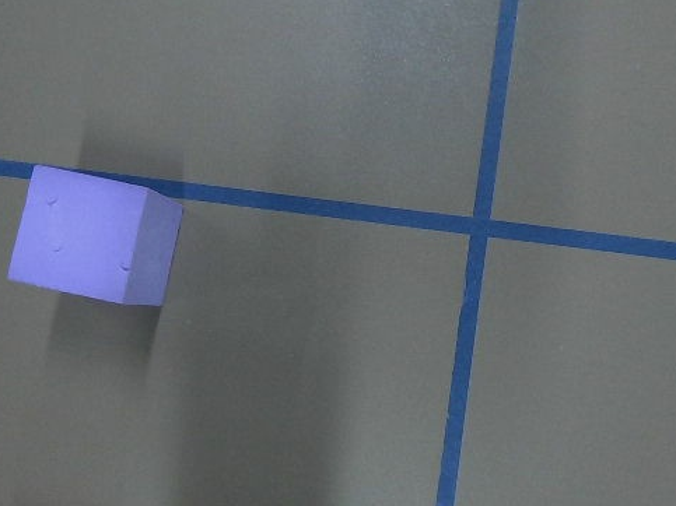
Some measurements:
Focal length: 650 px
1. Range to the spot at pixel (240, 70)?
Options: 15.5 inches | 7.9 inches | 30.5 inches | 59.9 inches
15.5 inches
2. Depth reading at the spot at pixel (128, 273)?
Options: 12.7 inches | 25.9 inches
12.7 inches
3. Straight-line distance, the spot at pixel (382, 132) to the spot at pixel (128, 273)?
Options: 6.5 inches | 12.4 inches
6.5 inches
